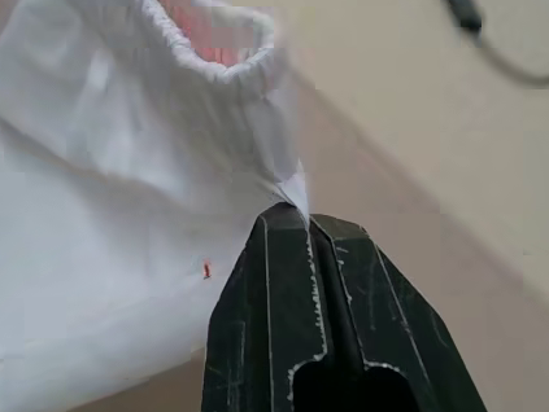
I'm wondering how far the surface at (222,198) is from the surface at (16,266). 0.114 m.
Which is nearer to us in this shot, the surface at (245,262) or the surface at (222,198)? The surface at (245,262).
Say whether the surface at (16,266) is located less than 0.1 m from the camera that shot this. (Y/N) N.
